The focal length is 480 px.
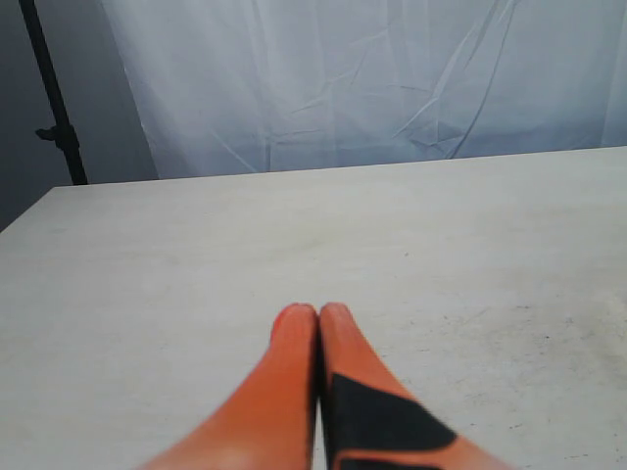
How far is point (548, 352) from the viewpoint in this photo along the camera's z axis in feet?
1.143

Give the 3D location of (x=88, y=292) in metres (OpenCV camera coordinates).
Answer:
(-0.209, 0.074, 0.454)

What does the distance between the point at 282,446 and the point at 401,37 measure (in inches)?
25.26

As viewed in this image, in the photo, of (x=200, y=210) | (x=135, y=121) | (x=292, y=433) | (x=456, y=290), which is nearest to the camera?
(x=292, y=433)

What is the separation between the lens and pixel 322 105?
0.678m

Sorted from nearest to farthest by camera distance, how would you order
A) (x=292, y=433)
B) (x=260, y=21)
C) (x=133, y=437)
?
(x=292, y=433) < (x=133, y=437) < (x=260, y=21)

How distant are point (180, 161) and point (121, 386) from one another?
432mm

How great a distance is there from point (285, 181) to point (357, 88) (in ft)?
0.548

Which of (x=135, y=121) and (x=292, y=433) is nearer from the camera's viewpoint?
(x=292, y=433)

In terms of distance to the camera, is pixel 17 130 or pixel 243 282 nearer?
pixel 243 282

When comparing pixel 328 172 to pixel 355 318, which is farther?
pixel 328 172

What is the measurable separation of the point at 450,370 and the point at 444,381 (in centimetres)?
1.1

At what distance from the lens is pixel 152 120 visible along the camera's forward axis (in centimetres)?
69.8

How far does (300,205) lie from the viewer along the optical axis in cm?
57.1

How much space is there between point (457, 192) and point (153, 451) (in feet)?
1.356

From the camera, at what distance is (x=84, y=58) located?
657 mm

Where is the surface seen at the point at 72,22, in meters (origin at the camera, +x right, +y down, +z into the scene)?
(-0.311, -0.249, 0.633)

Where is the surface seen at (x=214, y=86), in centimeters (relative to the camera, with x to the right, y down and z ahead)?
(-13.6, -17.5, 67.0)

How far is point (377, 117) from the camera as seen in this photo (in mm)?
685

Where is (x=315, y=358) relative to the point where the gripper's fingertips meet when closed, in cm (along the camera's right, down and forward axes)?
(-0.1, -0.3, -2.3)

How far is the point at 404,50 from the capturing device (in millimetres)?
644

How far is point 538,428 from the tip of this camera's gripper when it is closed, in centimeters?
24.4

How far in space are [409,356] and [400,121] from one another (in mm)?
412

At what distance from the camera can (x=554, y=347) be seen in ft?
1.153

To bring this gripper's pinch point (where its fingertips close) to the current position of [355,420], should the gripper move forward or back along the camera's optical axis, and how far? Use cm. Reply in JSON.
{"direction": "back", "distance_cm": 5.0}

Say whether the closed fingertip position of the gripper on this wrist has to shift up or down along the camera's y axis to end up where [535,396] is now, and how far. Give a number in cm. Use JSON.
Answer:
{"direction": "down", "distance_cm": 8.7}

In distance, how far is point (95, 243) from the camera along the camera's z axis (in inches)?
20.95
